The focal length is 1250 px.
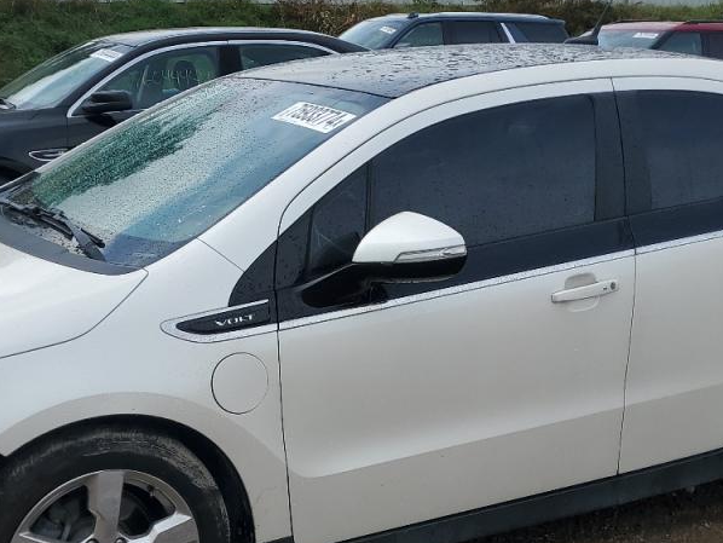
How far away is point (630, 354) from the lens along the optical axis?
13.9 ft

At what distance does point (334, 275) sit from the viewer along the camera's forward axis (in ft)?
12.2

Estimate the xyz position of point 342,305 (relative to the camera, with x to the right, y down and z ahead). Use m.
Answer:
(-0.06, 0.10, 3.74)

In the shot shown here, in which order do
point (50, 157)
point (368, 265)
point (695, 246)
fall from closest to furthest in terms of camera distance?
1. point (368, 265)
2. point (695, 246)
3. point (50, 157)

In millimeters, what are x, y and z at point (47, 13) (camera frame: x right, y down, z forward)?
(-6696, -5480, 26731)

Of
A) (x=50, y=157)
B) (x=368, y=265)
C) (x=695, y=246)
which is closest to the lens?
(x=368, y=265)

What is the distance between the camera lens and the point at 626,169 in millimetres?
4342

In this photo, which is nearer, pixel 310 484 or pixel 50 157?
pixel 310 484

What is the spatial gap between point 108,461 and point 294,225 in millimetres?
909

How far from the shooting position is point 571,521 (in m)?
4.77

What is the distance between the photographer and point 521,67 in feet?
14.5

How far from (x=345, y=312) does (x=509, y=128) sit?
3.02ft

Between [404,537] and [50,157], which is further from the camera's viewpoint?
[50,157]

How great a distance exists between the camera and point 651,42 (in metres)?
15.3

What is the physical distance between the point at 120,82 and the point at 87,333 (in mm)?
6043

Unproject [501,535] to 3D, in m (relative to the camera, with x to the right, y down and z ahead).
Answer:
(0.52, 0.98, 4.63)

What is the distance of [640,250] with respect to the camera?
4.25 meters

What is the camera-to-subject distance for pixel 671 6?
3587 centimetres

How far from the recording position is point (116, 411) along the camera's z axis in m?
3.36

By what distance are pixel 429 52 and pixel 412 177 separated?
3.97ft

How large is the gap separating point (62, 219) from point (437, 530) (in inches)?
63.6

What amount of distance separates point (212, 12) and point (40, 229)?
2561cm

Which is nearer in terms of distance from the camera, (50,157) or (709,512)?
(709,512)
